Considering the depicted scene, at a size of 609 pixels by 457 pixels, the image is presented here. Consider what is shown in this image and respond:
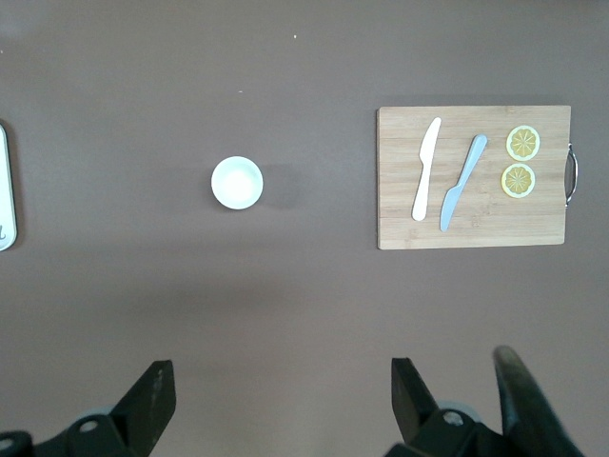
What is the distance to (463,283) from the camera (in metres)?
0.658

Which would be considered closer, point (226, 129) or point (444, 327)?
point (226, 129)

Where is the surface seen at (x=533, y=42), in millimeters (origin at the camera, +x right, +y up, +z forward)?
(381, 316, 614)

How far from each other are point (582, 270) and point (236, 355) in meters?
0.646

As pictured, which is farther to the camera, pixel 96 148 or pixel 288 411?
pixel 288 411

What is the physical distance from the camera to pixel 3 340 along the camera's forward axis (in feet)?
2.092

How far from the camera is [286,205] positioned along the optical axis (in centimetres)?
63.0

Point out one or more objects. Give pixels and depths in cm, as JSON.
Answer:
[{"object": "cutting board", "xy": [473, 177], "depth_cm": 63.2}]

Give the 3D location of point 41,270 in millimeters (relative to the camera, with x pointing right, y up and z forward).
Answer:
(-456, -70, 627)

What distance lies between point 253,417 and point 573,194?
0.700 m

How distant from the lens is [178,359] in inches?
25.75

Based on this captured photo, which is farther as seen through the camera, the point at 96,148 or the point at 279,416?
the point at 279,416

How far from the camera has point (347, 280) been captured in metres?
0.649

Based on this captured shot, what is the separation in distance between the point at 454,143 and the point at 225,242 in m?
0.425

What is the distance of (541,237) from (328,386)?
1.529 feet

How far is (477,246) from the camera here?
647mm

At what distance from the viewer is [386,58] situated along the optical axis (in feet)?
1.993

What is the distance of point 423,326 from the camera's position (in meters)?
0.664
